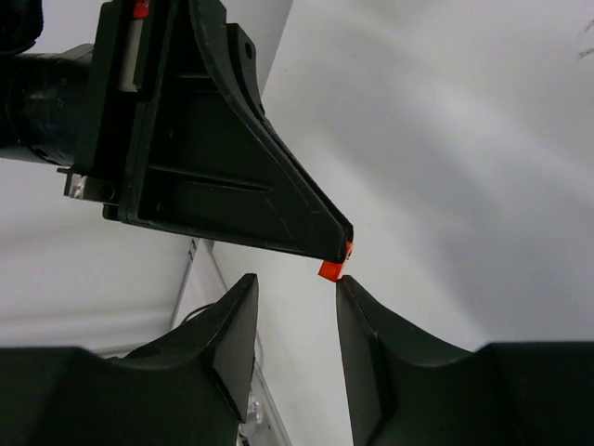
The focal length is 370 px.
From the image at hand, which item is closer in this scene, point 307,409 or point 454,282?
point 454,282

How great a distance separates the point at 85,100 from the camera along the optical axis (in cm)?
13.8

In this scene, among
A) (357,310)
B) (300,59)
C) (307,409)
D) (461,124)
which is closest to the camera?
(357,310)

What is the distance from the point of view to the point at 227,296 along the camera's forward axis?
11.2 cm

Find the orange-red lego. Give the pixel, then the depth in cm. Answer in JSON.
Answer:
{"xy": [331, 269], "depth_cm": 14.0}

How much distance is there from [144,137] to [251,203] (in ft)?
0.156

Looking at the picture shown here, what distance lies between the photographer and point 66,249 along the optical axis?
2.120ft

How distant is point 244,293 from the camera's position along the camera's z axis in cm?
11.6

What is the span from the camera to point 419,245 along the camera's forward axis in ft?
0.955

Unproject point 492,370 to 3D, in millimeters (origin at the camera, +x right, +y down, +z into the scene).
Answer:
(18, 14, 35)

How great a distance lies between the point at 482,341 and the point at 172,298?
739 mm

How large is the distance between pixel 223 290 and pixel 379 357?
0.556 m

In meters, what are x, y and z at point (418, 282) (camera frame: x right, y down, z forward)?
(0.092, 0.044, 0.292)

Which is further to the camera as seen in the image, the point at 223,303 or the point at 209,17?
the point at 209,17

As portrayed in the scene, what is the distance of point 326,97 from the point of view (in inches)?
15.60

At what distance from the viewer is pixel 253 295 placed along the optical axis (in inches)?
5.03

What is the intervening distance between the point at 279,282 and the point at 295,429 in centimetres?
17.4

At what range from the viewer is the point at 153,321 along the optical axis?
86.8 centimetres
